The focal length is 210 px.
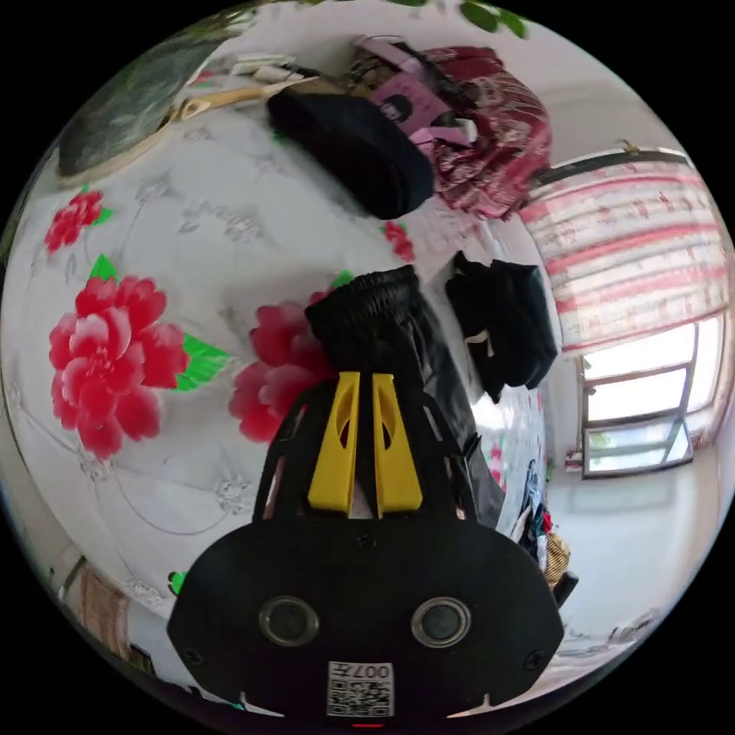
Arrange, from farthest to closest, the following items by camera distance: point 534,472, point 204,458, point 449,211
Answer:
point 534,472 > point 449,211 > point 204,458

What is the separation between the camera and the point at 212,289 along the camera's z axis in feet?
0.449

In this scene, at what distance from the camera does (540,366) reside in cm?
38.5

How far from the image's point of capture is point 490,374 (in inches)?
16.95

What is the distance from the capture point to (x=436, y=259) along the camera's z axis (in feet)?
1.307

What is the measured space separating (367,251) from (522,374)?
15.70 inches

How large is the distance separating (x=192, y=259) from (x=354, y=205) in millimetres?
233

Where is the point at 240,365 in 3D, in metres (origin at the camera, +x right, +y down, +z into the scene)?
(-0.100, -0.007, 0.149)

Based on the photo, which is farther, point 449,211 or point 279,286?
point 449,211

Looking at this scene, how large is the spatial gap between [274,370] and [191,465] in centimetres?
10.0

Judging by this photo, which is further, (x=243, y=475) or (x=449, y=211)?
(x=449, y=211)

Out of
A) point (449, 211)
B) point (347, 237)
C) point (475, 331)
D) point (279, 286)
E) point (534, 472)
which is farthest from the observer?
point (534, 472)

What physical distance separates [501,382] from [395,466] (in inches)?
18.08

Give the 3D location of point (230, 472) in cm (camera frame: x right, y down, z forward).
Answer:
(-10.4, 7.3, 13.1)

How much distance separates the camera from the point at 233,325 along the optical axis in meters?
0.148

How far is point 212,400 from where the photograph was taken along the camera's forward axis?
0.132 meters

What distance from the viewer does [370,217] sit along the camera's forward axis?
0.896ft

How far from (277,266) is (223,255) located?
0.168 ft

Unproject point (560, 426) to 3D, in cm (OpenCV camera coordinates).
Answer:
(192.0, 53.0, 161.4)

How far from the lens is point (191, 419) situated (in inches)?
4.70

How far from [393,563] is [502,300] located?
42.2 centimetres

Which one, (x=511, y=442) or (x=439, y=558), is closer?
(x=439, y=558)

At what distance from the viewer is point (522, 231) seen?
42.24 inches
